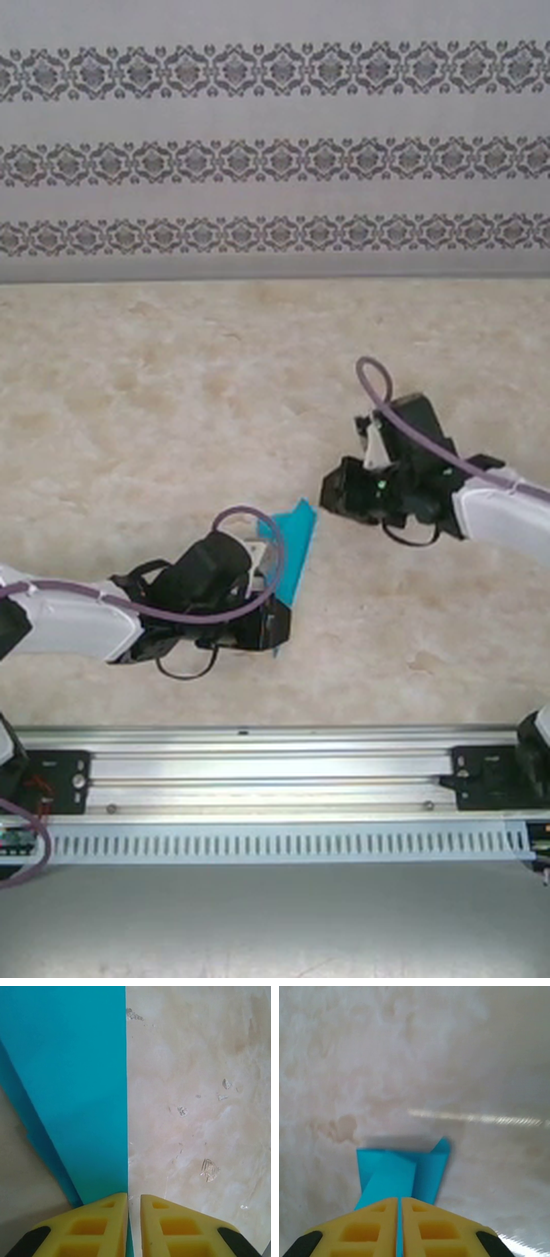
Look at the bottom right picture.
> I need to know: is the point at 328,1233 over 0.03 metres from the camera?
yes
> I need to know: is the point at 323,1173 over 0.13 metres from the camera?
yes
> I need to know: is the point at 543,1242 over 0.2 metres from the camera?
no
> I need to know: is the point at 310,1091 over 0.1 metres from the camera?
yes
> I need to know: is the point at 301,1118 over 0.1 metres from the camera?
yes
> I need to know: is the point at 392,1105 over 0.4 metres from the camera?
no
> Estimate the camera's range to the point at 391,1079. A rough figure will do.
0.17 metres
